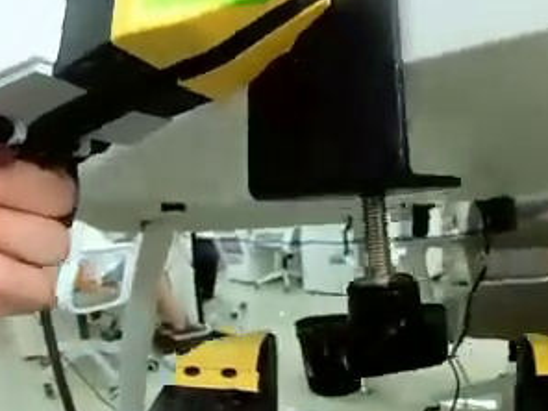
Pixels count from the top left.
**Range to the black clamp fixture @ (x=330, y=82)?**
I'd say 8.9 cm.

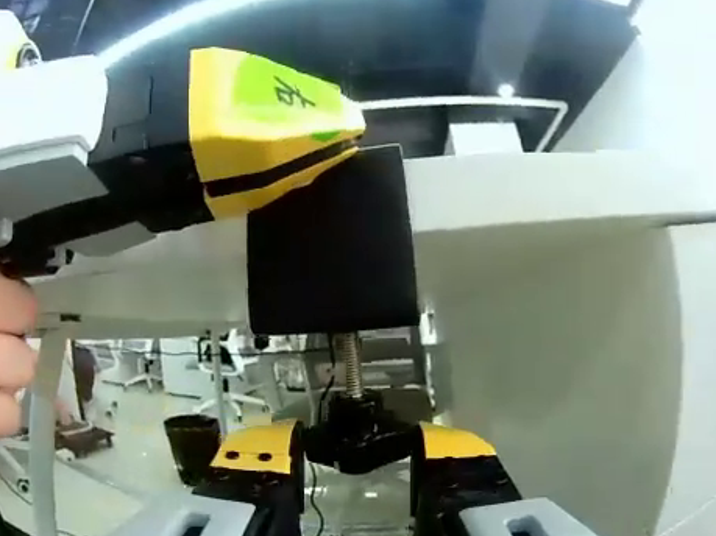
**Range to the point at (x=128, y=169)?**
I'd say 5.2 cm.

